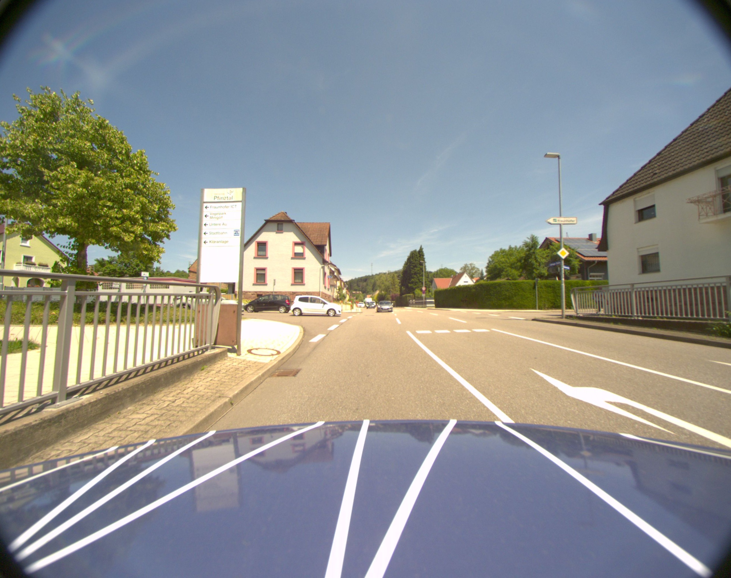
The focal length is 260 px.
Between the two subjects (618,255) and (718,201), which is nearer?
(718,201)

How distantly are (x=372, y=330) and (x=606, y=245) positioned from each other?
1562 cm

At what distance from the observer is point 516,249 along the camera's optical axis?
71.0 m

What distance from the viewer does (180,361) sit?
16.1 feet

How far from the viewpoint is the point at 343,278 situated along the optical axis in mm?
66469

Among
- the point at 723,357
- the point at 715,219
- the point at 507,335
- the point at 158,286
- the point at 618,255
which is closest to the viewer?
the point at 723,357

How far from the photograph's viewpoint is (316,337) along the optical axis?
9.95 m

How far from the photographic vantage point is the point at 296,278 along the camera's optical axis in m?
27.6

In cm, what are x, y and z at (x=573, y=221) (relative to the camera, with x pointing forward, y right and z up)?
(1247, 1004, 344)

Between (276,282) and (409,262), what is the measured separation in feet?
146

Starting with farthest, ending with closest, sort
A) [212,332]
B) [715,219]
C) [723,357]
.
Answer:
1. [715,219]
2. [723,357]
3. [212,332]

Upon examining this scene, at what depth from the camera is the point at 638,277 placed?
46.4 feet

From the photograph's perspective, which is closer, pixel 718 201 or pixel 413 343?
pixel 413 343

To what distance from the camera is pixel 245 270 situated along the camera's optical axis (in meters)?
27.0

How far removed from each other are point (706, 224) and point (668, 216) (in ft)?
7.37

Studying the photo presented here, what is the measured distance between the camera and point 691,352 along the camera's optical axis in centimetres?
652

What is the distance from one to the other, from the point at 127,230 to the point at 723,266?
77.0ft

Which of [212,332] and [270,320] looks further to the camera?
[270,320]

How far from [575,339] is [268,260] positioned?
1012 inches

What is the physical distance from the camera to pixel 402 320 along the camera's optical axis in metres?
16.6

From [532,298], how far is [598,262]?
10112 millimetres

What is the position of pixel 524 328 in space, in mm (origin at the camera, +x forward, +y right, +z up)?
(11823, 7246, -1661)

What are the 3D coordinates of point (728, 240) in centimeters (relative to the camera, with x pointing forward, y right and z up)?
(1069, 1506, 213)
